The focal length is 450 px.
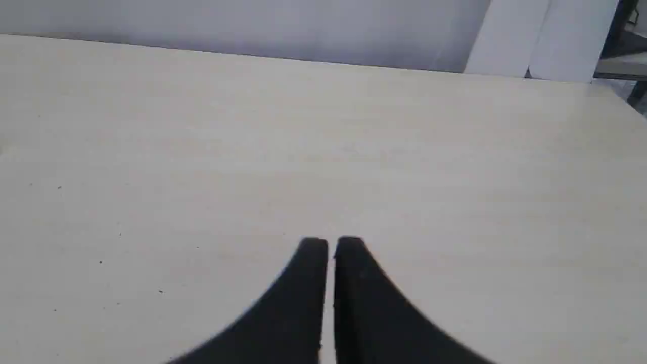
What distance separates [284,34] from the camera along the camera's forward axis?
2.337 feet

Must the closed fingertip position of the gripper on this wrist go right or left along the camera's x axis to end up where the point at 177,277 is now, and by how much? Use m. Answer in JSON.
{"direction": "left", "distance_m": 0.107}

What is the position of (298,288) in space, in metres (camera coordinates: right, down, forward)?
(-0.005, 0.023, 0.087)

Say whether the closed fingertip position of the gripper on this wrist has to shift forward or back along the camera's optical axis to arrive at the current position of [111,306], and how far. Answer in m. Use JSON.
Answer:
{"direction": "forward", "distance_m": 0.178}

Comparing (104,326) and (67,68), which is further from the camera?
(67,68)

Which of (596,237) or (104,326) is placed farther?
(596,237)

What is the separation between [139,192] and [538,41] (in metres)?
0.633

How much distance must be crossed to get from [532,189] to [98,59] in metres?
0.568

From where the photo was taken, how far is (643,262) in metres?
0.401

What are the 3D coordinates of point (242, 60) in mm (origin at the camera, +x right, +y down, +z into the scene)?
(-121, -164, 674)

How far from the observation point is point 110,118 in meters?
0.494

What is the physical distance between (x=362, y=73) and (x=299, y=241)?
15.49 inches

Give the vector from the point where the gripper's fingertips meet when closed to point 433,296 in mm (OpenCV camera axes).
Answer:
(80, 67, 218)

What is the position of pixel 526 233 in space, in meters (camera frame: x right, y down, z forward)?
(0.185, 0.057, 0.413)

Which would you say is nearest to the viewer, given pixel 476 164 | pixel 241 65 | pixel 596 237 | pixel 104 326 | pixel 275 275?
pixel 104 326

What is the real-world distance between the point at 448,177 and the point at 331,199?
0.449 feet

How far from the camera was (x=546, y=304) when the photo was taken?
0.345 meters

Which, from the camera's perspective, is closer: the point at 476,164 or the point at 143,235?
the point at 143,235

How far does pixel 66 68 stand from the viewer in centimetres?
58.1

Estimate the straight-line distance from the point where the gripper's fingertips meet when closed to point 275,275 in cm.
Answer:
22.6

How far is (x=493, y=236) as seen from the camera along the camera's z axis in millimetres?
405

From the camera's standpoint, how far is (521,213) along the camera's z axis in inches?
17.29

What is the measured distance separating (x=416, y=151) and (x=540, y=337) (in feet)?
0.803

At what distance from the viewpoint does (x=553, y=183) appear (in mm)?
492

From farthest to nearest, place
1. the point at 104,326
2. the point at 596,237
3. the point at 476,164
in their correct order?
the point at 476,164 → the point at 596,237 → the point at 104,326

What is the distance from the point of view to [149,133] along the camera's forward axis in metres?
0.478

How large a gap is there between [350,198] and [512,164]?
21.2cm
